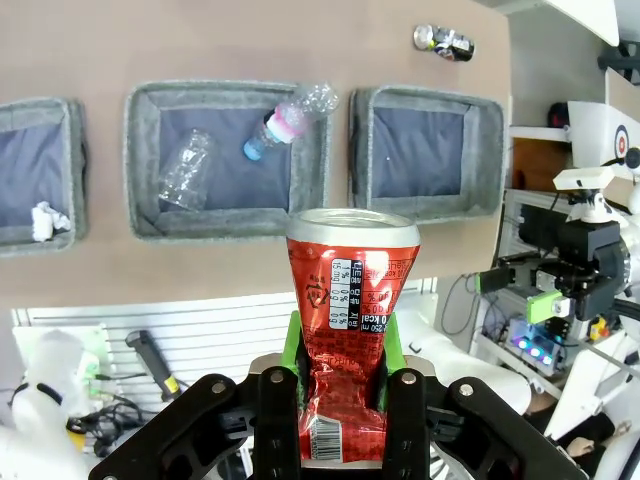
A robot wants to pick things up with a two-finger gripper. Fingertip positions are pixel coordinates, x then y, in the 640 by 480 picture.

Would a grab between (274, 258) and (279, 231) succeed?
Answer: No

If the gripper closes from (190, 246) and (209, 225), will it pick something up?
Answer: No

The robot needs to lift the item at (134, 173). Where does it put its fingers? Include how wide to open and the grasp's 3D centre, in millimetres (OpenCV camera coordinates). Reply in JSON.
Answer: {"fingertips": [[206, 73], [210, 96]], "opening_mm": 35, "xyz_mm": [-160, -222, 454]}

